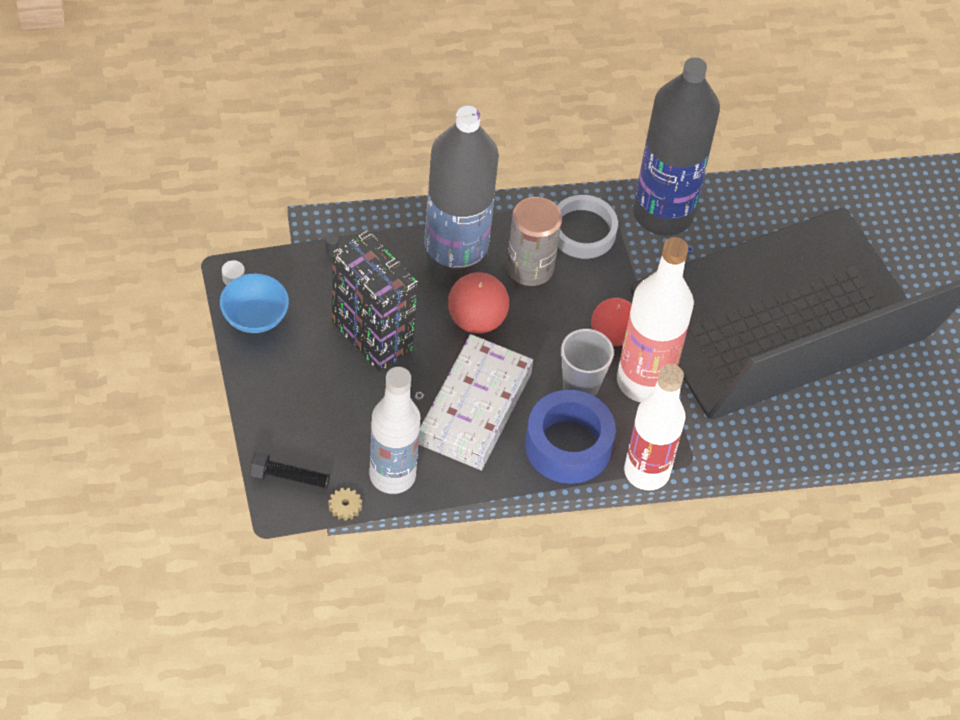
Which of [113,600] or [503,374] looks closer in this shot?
[503,374]

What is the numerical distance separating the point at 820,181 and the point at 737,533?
738 millimetres

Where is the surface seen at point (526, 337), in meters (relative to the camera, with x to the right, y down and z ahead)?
(0.063, -0.030, 3.000)

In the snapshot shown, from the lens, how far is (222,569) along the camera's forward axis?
3.58m

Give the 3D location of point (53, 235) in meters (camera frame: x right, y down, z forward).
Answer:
(-0.751, -0.219, 3.916)

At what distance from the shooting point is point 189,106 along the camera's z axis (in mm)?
4093

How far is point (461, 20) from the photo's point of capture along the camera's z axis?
167.29 inches

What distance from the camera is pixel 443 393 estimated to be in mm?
2899

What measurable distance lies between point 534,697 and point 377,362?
79.4cm

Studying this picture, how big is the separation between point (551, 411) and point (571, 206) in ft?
1.17

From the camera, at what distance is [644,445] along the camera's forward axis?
2799 mm

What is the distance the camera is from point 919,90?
13.865 ft

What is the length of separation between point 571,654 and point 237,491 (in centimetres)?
61.3

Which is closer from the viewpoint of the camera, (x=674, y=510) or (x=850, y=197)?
(x=850, y=197)

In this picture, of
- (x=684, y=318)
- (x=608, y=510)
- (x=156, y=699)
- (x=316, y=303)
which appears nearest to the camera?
(x=684, y=318)

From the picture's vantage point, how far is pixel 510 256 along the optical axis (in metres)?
3.02

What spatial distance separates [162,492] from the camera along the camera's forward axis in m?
3.65
